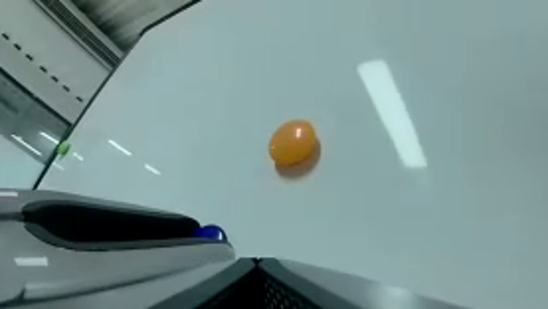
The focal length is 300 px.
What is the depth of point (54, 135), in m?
4.080
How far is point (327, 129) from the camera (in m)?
0.169
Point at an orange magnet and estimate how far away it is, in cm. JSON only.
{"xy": [291, 145], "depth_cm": 16.2}
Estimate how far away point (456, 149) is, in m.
0.119
